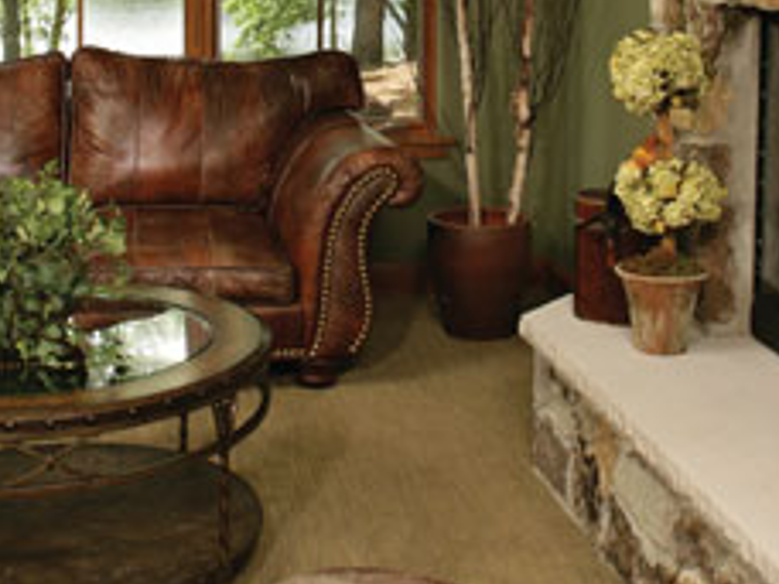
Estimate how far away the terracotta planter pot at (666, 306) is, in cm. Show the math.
Edges: (660, 273), (660, 356)
Actual size ≈ 18.6 cm
Apparent size = 356 - 273 = 83 px
Focal length ≈ 1580 px
Distance from the camera = focal length · actual size / apparent size = 1580 · 18.6 / 83 = 354.1 cm
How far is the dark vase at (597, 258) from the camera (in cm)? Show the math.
Edges: (592, 189), (601, 324)
Actual size ≈ 32.5 cm
Apparent size = √((601 - 592)² + (324 - 189)²) = 135 px
Distance from the camera = focal length · actual size / apparent size = 1580 · 32.5 / 135 = 380.4 cm
